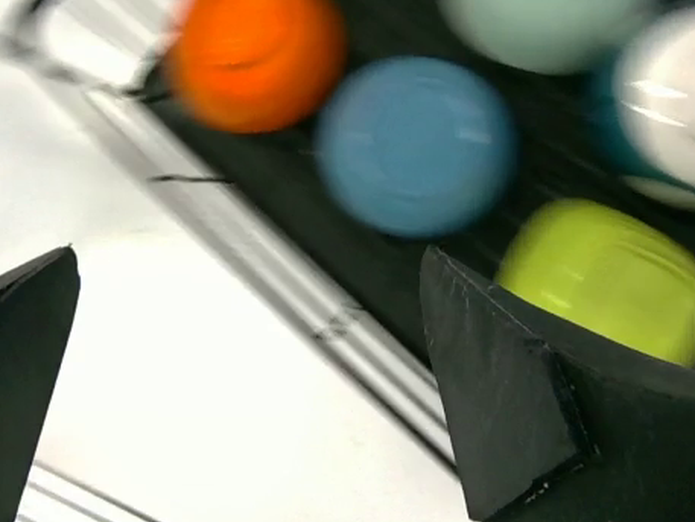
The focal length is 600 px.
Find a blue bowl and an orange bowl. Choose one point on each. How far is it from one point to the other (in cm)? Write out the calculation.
Blue bowl: pixel (415, 137), depth ≈ 34.9 cm
Orange bowl: pixel (257, 54), depth ≈ 36.7 cm
Gap across the image ≈ 10.6 cm
Depth gap = 36.7 - 34.9 = 1.8 cm
Distance = √(gap across the image² + depth gap²) = √(10.6² + 1.8²) = 10.8 cm
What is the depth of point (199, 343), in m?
0.476
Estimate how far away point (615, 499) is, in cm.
6.5
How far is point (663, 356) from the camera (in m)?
0.313
